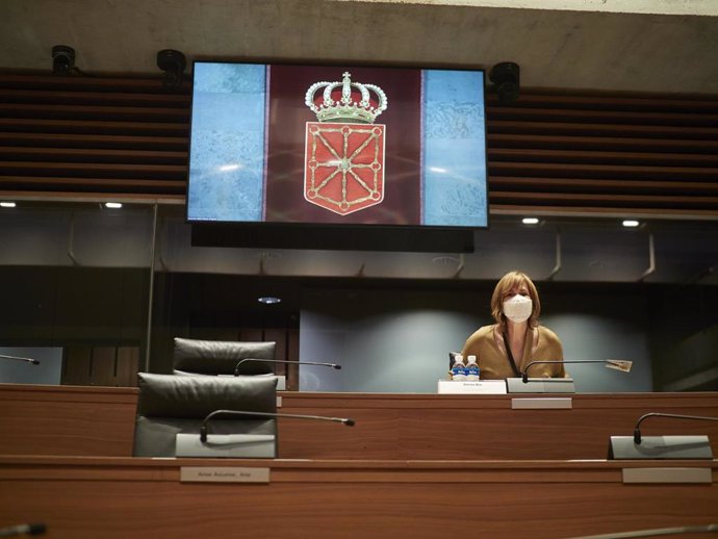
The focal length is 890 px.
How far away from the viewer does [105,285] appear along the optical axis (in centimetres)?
522

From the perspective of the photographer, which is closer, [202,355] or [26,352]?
[202,355]

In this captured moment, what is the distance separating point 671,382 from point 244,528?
3917mm

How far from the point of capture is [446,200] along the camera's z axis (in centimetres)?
583

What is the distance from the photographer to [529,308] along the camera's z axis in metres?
4.38

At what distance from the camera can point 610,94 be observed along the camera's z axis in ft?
21.0

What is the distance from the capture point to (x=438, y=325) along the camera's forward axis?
585 cm

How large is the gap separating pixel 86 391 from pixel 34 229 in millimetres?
1555

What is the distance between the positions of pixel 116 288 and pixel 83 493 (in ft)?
9.91

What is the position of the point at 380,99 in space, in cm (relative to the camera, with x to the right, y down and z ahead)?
(15, -116, 603)

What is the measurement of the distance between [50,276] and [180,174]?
1296 mm

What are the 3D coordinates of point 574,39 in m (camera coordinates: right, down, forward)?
(1.39, -1.48, 5.70)

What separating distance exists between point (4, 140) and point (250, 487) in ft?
15.1

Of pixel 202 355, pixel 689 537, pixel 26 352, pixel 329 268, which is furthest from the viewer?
pixel 329 268

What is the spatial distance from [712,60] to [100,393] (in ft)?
14.7

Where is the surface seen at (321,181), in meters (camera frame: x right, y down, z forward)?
(-0.25, -0.58, 5.86)

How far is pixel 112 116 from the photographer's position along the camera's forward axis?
20.4 ft

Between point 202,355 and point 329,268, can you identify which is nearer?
point 202,355

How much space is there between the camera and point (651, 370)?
18.4 ft

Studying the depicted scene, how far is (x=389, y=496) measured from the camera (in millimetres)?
2379

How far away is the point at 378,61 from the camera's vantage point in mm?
6074

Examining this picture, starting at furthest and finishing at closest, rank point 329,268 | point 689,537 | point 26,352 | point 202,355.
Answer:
1. point 329,268
2. point 26,352
3. point 202,355
4. point 689,537

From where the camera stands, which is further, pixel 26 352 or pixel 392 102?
pixel 392 102
